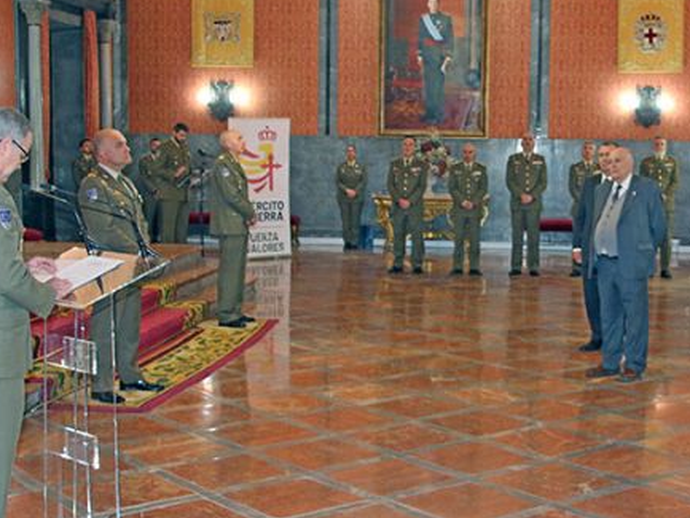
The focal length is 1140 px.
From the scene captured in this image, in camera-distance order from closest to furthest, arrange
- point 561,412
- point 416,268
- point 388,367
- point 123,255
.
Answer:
point 123,255, point 561,412, point 388,367, point 416,268

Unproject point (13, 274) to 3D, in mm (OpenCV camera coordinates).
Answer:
(-1039, 50, 3584)

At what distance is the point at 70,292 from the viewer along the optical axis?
3.85m

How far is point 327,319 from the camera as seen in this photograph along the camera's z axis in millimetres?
9954

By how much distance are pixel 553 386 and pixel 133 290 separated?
2705mm

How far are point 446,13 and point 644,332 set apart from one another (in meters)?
10.1

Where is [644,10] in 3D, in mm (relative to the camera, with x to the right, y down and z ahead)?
(4362, -3620, 16660)

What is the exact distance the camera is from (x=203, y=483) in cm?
514

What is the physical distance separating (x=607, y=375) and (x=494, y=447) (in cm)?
202

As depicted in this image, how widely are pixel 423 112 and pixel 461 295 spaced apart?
5.84 metres

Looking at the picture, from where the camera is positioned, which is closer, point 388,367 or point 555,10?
point 388,367

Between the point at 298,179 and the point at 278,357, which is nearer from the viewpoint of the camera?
the point at 278,357

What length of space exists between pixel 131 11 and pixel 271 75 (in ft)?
7.68

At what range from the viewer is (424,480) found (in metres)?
5.23

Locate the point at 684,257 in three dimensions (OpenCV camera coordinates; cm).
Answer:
(473, -2, 1595)

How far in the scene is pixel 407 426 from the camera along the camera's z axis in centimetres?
624

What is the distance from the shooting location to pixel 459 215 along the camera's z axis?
13791 millimetres

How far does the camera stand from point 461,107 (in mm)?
16844

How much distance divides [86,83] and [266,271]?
4.64 metres

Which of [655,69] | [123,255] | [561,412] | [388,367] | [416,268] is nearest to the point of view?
[123,255]

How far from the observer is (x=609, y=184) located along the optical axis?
24.9ft

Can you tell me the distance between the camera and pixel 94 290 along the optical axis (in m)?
3.98

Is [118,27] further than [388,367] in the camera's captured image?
Yes
